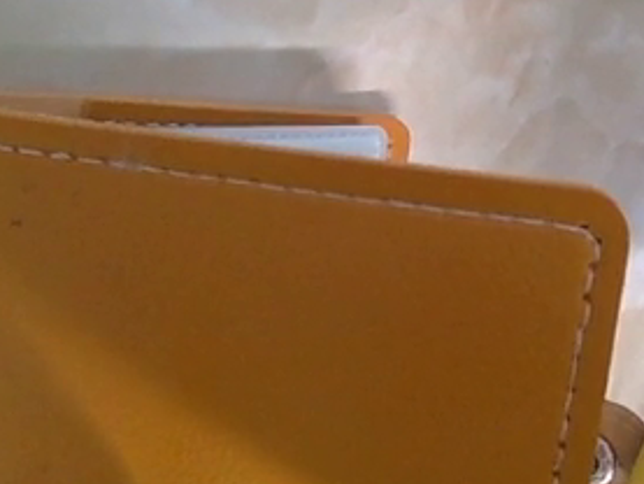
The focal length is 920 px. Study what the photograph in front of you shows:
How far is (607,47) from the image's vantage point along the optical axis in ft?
0.64

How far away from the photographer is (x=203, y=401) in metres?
0.09

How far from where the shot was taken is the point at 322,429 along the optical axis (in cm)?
8.7

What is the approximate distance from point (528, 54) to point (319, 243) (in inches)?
4.28

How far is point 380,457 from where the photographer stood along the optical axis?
8.6 cm

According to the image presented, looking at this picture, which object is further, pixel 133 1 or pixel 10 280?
pixel 133 1

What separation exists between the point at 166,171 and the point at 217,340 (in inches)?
0.66

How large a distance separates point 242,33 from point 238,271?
0.182ft

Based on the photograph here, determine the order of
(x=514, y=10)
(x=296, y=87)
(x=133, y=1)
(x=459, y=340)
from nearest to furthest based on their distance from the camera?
(x=459, y=340), (x=133, y=1), (x=296, y=87), (x=514, y=10)

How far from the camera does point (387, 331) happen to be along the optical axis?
0.08 m

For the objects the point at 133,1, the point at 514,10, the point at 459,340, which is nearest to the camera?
the point at 459,340

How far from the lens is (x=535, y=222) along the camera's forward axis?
0.256 ft

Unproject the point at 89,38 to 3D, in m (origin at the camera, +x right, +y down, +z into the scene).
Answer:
(-0.029, -0.026, 0.116)

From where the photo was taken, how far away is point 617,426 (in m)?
0.15

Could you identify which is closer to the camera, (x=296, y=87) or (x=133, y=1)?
(x=133, y=1)

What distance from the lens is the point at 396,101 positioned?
0.512ft

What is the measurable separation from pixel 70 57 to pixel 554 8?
103 millimetres

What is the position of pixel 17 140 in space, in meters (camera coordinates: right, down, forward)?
(-0.030, -0.010, 0.091)

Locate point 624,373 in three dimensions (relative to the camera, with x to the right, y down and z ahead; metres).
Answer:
(0.084, 0.036, 0.248)

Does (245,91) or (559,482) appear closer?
(559,482)

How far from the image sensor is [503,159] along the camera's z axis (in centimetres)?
18.2

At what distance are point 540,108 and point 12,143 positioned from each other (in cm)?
12.1
